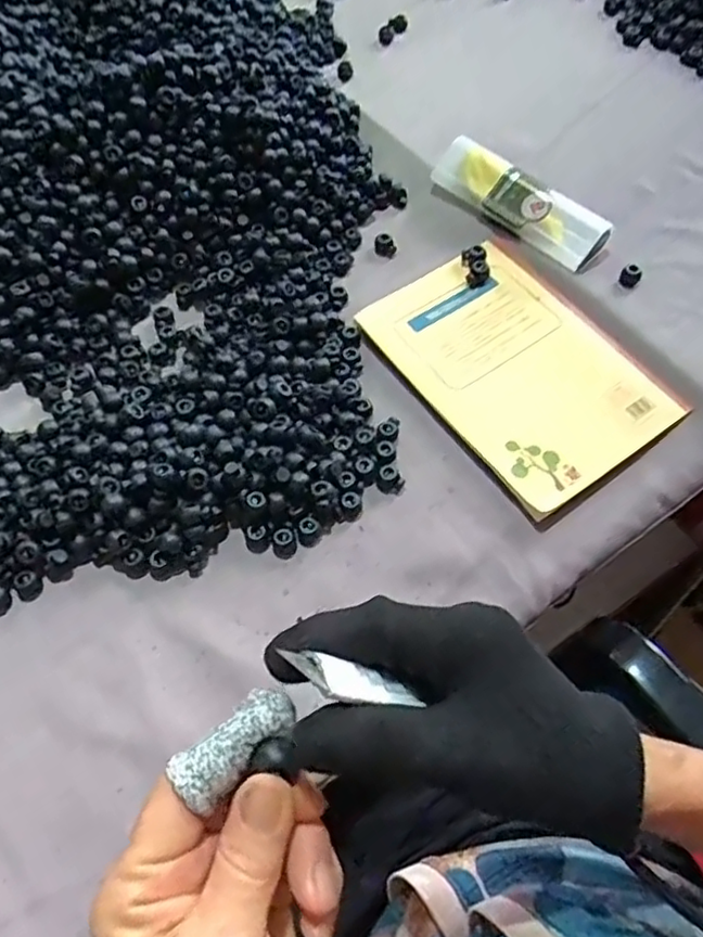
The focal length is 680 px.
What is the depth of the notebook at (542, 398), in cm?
48.6
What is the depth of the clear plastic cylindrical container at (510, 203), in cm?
54.3
